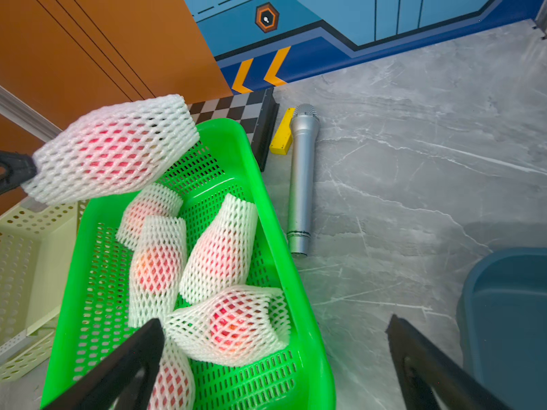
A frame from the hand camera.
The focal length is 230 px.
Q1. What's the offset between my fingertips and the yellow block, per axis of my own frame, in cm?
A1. Right 0.7 cm, up 0.9 cm and forward 34.8 cm.

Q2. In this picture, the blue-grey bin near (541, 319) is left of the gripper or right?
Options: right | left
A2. right

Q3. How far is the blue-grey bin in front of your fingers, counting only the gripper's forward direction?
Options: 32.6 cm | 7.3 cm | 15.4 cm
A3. 7.3 cm

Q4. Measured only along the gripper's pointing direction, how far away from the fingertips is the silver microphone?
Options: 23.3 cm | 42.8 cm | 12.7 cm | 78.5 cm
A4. 23.3 cm

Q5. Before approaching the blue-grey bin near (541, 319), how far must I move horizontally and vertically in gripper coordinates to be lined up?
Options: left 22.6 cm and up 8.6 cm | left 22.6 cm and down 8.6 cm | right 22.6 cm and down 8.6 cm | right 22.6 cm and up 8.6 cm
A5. right 22.6 cm and down 8.6 cm

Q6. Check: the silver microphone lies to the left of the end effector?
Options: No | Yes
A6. No

